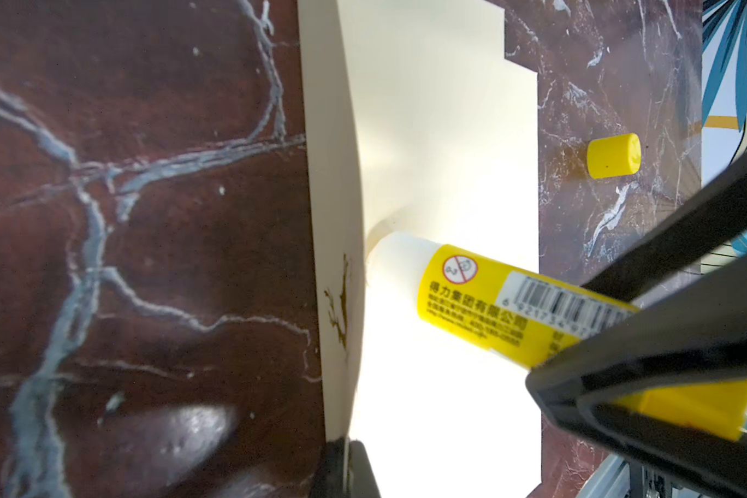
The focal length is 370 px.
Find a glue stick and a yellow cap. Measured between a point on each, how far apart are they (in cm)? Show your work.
Glue stick: pixel (476, 295), depth ≈ 10.2 cm
Yellow cap: pixel (612, 156), depth ≈ 24.5 cm
Offset across the image ≈ 15.9 cm
Depth offset = 24.5 − 10.2 = 14.3 cm
Total distance = √(offset across the image² + depth offset²) = √(15.9² + 14.3²) = 21.4 cm
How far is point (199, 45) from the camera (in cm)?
9.4
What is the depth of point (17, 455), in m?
0.07
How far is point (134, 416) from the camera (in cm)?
8.7
